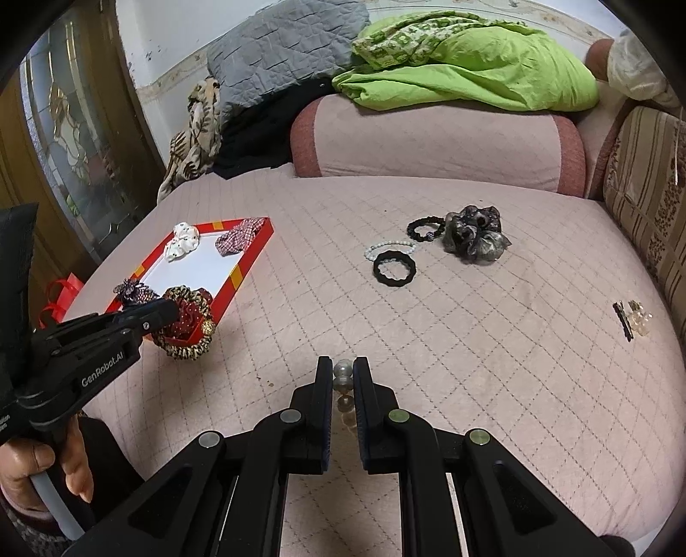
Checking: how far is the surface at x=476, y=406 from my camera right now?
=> Roughly 7.9 inches.
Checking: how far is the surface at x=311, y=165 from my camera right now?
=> Roughly 24.8 inches.
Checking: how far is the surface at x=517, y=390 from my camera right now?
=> Roughly 7.8 inches.
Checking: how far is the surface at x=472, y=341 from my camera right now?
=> Roughly 9.8 inches.
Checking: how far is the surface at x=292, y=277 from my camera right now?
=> Roughly 14.2 inches.
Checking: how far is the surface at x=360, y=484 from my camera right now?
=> Roughly 6.8 inches.
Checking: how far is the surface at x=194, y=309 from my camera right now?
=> Roughly 11.7 inches.
